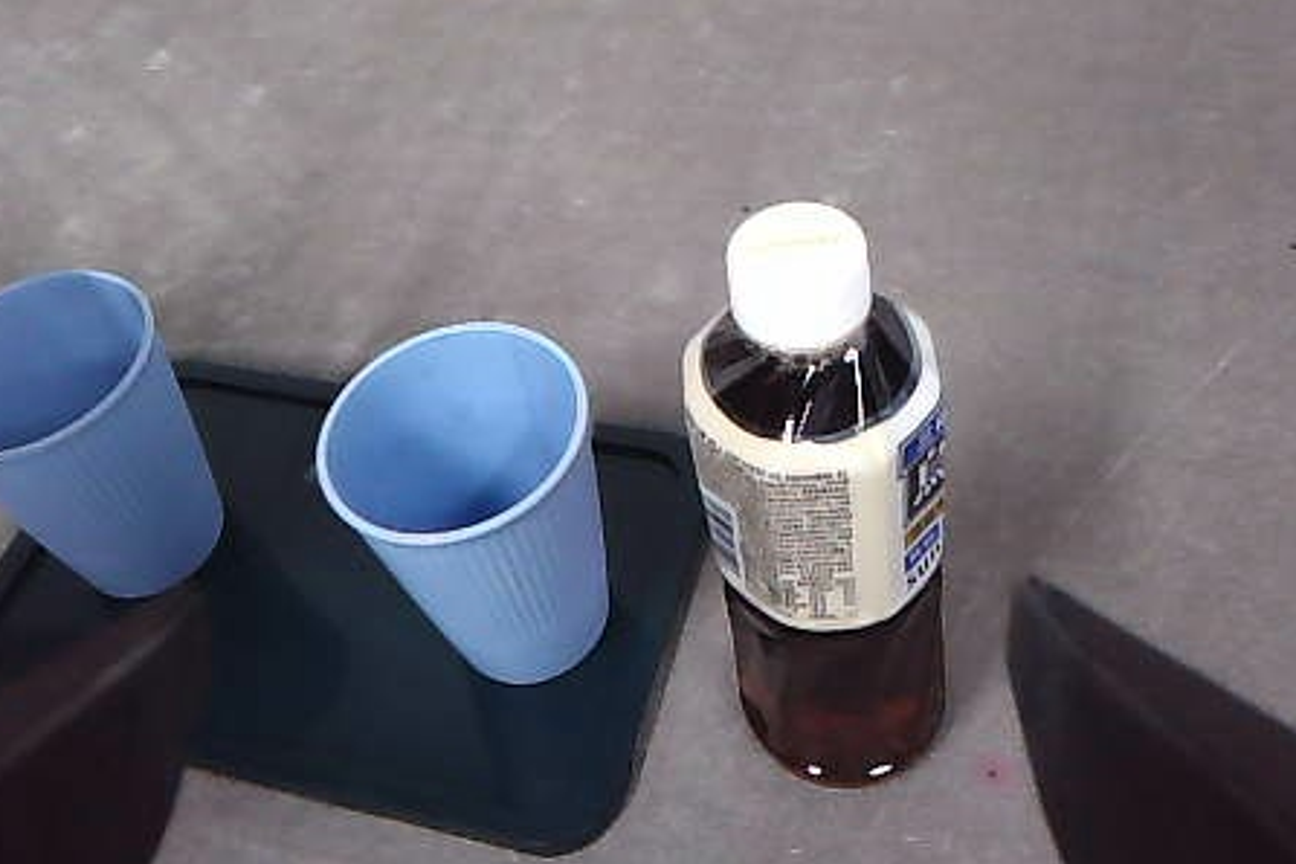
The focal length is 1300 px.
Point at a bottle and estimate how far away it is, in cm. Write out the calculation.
Location: (819, 430)
Edge pixels: (704, 509), (943, 479)
Size in pixels = sqrt((943 - 704)**2 + (509 - 479)**2) = 241 px
Actual size ~ 5.8 cm
Depth = focal length * actual size / size in pixels = 1300 * 5.8 / 241 = 31.3 cm
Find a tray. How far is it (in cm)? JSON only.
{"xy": [346, 705], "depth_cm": 45.0}
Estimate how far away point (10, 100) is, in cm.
73.9
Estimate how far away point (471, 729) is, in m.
0.44
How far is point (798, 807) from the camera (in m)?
0.41
